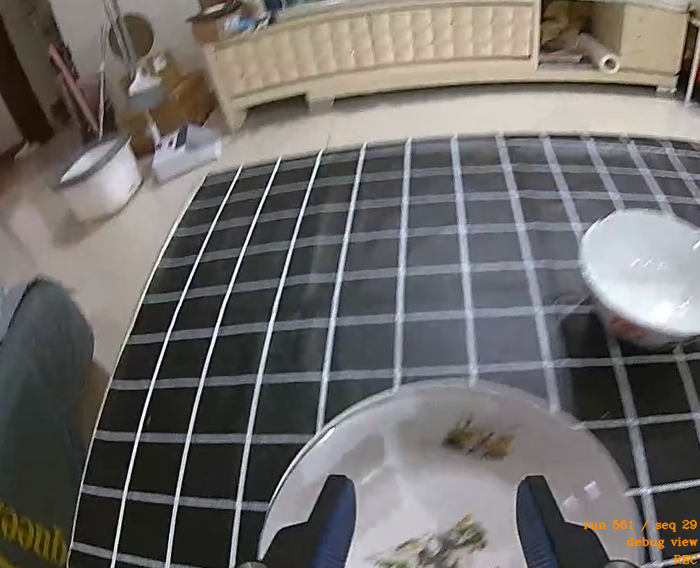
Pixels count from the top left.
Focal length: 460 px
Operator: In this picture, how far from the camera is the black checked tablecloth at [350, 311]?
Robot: 34.6 centimetres
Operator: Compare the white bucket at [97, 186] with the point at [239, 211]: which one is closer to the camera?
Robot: The point at [239, 211]
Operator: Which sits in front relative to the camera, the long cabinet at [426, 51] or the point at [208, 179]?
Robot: The point at [208, 179]
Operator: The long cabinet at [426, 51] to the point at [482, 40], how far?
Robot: 19.6 centimetres
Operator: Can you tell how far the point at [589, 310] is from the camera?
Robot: 30.0 centimetres
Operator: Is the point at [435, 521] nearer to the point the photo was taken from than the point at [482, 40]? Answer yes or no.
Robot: Yes
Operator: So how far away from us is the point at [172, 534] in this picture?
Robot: 25.4 centimetres
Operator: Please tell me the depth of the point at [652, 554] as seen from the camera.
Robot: 17.8 centimetres
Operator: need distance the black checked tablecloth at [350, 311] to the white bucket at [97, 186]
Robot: 138.7 centimetres
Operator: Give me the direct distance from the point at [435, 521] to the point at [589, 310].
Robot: 19.0 centimetres
